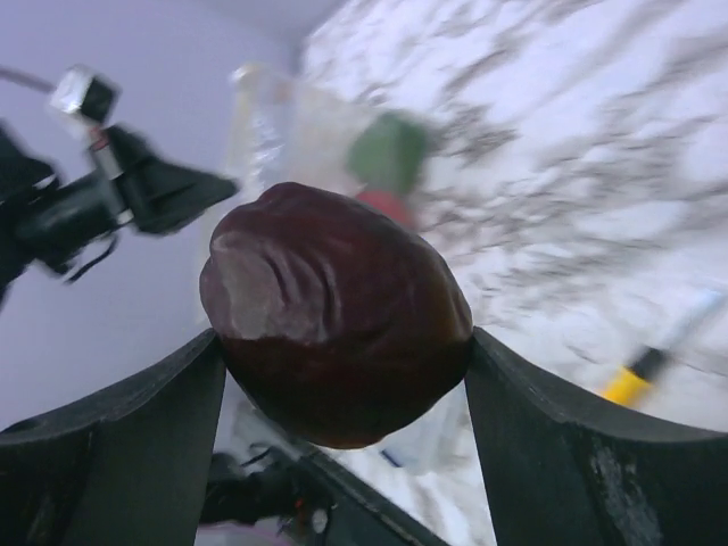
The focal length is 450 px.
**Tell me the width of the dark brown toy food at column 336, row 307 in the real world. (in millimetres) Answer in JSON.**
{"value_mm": 66}

